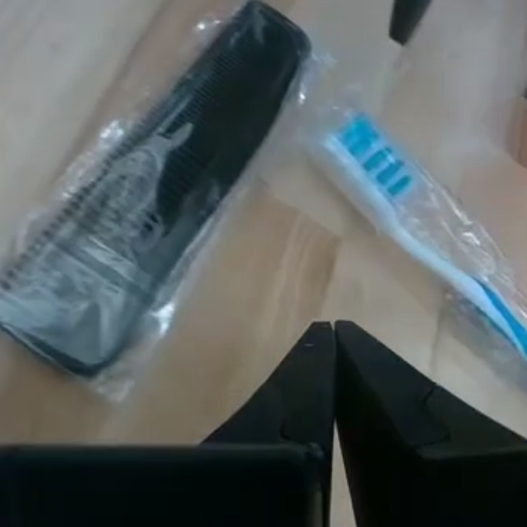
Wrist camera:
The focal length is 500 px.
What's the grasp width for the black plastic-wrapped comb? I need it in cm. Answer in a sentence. Side to side, the width of the black plastic-wrapped comb is about 2.9 cm.
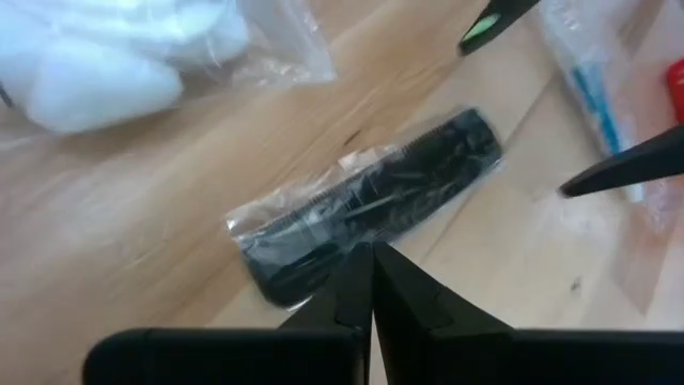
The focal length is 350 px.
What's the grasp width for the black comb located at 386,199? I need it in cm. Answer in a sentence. Side to side, the width of the black comb located at 386,199 is about 2.9 cm.
